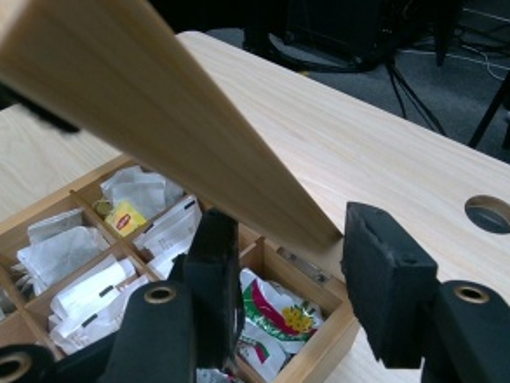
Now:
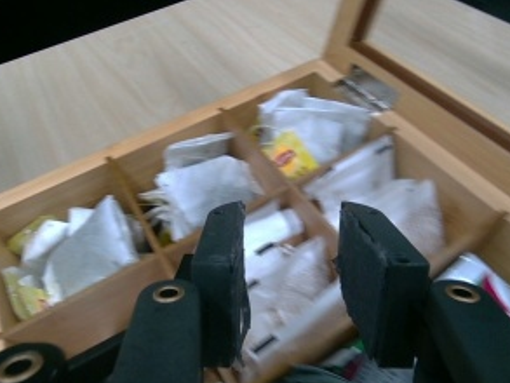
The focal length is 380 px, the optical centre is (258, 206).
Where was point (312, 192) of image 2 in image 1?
[140, 243]
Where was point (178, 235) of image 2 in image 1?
[38, 292]
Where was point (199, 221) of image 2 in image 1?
[53, 280]
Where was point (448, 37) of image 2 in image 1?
[273, 98]
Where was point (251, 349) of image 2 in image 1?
hidden
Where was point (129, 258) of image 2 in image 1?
out of view
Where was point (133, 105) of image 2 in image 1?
[11, 188]
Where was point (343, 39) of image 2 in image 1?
hidden
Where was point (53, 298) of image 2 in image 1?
out of view
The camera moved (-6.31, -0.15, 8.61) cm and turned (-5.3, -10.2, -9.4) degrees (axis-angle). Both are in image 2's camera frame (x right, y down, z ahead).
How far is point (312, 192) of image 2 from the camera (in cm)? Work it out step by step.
In image 1: (140, 243)
Lens distortion: small
With the camera's turn undone = (140, 243) rotated by (5.3, 10.2, 9.4) degrees = (210, 194)
Parallax in x = 210 - 312 = -102 px
Pixels from centre = 210 - 258 = -48 px
Depth = (focal length · move right - pixels from centre · move ahead) / parallax = (380 · (-6.31) - (-48) · 8.61) / (-102) = (-2397.8 - (-413.28)) / (-102) = -1984.52 / (-102) = 19.5 cm
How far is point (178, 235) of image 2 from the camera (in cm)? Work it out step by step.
In image 1: (38, 292)
Lens distortion: small
With the camera's turn undone = (38, 292) rotated by (5.3, 10.2, 9.4) degrees = (115, 222)
Parallax in x = 115 - 178 = -63 px
Pixels from centre = 115 - 258 = -143 px
Depth = (focal length · move right - pixels from centre · move ahead) / parallax = (380 · (-6.31) - (-143) · 8.61) / (-63) = (-2397.8 - (-1231.23)) / (-63) = -1166.57 / (-63) = 18.5 cm
